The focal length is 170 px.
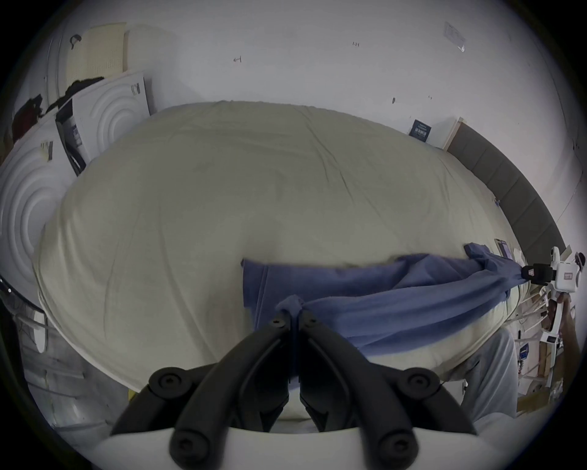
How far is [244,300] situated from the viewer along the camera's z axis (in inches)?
7.08

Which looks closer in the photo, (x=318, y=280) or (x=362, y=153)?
(x=318, y=280)

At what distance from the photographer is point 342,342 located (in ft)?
0.221

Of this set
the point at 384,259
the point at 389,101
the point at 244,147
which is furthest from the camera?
the point at 389,101

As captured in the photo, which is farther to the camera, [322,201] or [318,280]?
[322,201]

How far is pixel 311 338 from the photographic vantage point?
7.2 centimetres

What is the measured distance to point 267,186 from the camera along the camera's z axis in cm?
29.7

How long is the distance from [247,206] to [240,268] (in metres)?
0.105

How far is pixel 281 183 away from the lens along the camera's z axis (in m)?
0.305

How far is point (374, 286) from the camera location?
0.666 feet

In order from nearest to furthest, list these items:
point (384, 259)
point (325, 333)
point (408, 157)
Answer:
point (325, 333) < point (384, 259) < point (408, 157)

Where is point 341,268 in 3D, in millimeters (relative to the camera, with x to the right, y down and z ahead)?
(64, 43, 220)

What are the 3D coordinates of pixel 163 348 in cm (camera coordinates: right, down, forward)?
(-14.7, 12.8, 13.1)

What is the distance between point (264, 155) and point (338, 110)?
0.888 metres

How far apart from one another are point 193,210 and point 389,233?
0.328m

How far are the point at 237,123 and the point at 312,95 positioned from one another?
661mm

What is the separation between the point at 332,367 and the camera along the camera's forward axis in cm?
5.4

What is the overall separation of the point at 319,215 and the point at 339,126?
0.527 m

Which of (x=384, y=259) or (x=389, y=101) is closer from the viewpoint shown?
(x=384, y=259)

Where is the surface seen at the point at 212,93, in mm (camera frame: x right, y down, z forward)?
(-511, -897, 775)

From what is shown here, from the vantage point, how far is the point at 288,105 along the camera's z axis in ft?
2.457

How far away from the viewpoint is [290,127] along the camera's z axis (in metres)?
0.495

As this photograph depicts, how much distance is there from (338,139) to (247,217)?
419mm
